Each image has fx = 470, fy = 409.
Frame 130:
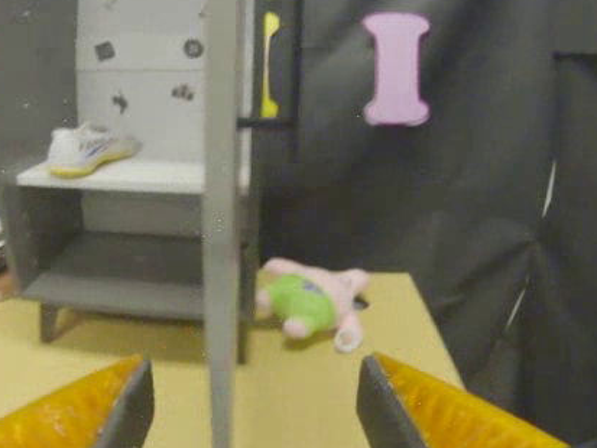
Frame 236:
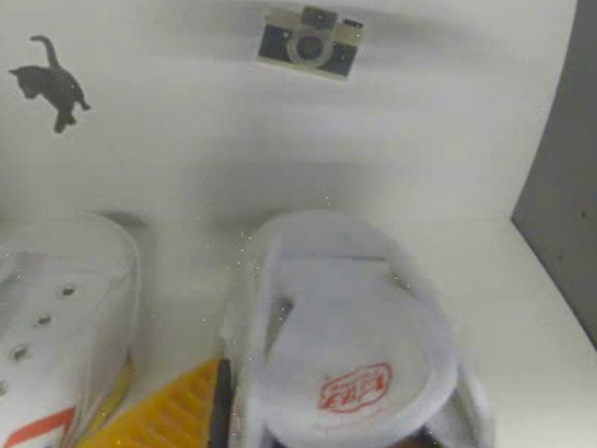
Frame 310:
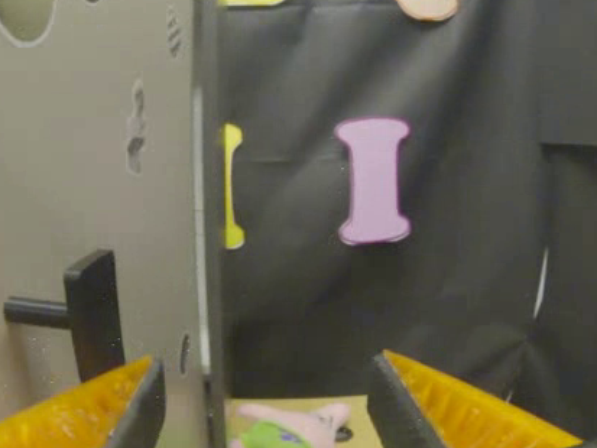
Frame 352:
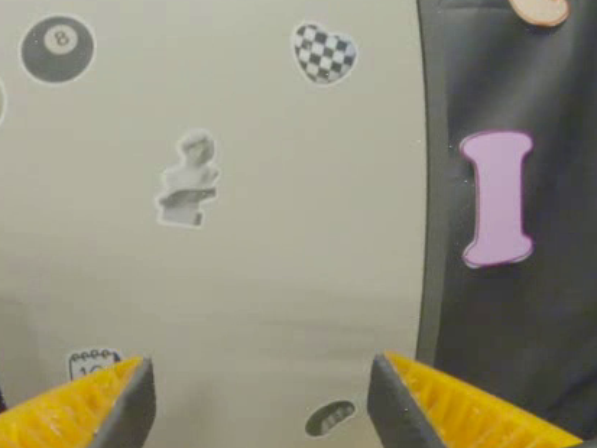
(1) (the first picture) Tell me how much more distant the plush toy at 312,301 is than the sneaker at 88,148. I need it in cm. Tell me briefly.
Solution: The plush toy at 312,301 sits 18.6 cm further back.
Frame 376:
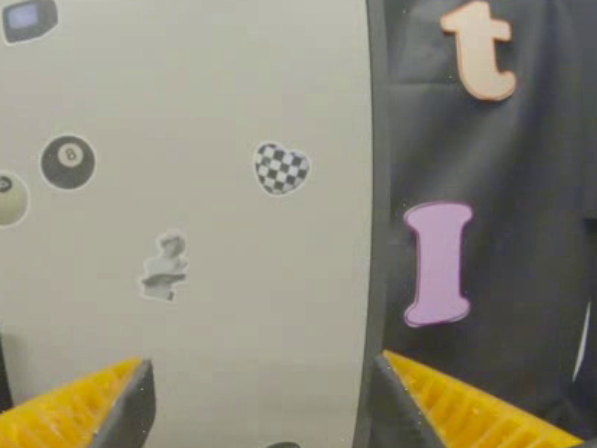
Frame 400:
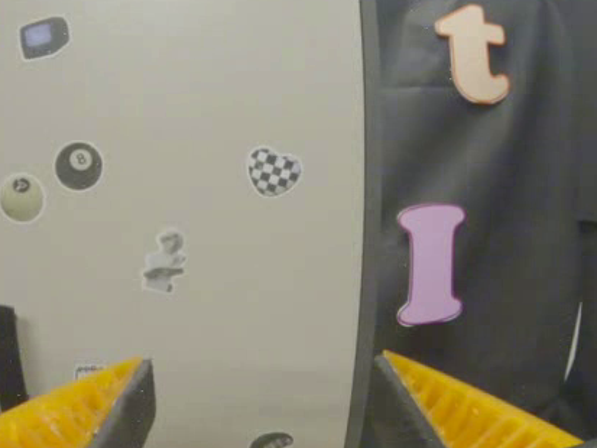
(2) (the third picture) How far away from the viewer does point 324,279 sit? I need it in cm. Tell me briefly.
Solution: I'd estimate 103.0 cm.
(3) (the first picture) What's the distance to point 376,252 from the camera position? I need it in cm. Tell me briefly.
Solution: Approximately 122.2 cm.
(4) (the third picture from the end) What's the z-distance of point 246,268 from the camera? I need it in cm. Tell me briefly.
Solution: The depth is 29.9 cm.
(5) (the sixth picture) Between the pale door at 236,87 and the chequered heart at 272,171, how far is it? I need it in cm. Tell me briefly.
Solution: About 8.9 cm apart.
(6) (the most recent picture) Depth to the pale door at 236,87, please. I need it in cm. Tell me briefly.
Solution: Looks like 38.9 cm.
